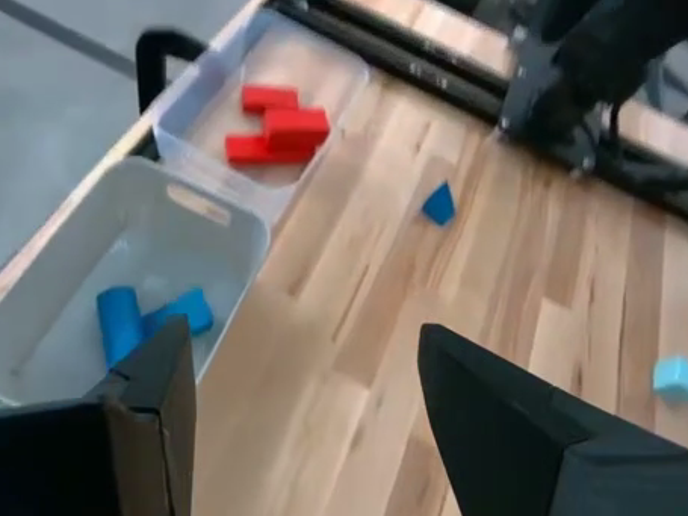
Which is closest to the camera between pixel (x=14, y=332) and the red bin @ (x=268, y=97)? Answer: pixel (x=14, y=332)
At what distance from the camera does pixel (x=24, y=321) appear in inches? Answer: 13 inches
In the actual world, pixel (x=24, y=321) is how far from the red bin @ (x=268, y=97) in inches? Answer: 13 inches
What's the camera's distance to pixel (x=6, y=90) in inches? Answer: 57 inches
How far back from the lens is pixel (x=333, y=150) in inches? Answer: 21 inches
